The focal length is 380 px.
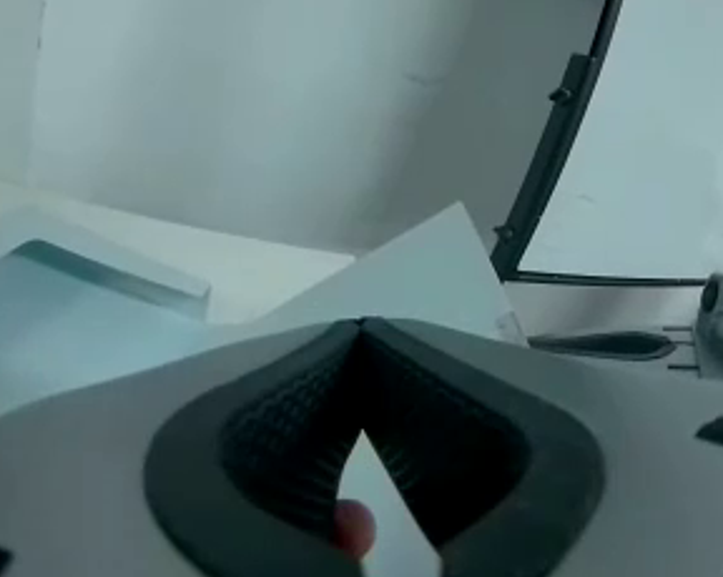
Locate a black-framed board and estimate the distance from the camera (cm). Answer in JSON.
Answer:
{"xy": [694, 58], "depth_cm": 40.3}

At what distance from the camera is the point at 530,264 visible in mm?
548

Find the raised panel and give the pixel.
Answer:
(405, 274)

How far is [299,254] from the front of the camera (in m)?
0.578

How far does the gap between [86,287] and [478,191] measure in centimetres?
74.7

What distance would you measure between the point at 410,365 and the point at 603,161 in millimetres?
533

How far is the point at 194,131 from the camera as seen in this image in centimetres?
61.3

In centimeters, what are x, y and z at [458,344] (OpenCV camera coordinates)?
(2.5, 1.5, 10.1)

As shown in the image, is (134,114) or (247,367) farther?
(134,114)

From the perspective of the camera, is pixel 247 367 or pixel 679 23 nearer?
pixel 247 367

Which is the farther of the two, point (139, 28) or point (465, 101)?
point (465, 101)

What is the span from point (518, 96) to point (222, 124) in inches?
24.00

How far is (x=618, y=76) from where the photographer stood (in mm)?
394

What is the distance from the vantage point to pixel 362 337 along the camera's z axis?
4.32 inches

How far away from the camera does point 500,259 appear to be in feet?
1.756

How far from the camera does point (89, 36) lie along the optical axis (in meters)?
0.450

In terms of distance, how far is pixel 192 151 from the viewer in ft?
2.088

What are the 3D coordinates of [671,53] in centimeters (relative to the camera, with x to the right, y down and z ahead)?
(46.6, -29.6, 38.9)

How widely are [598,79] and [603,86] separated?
1.5cm
